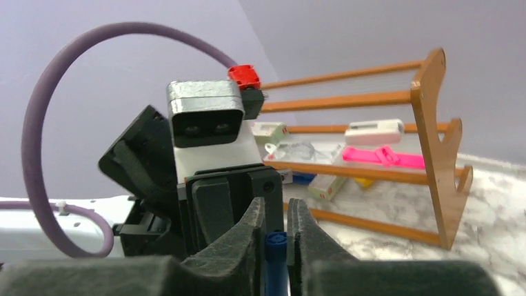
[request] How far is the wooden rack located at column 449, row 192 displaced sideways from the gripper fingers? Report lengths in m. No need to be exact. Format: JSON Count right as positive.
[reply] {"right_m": 0.25}
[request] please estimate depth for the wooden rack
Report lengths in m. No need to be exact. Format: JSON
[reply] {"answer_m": 0.46}
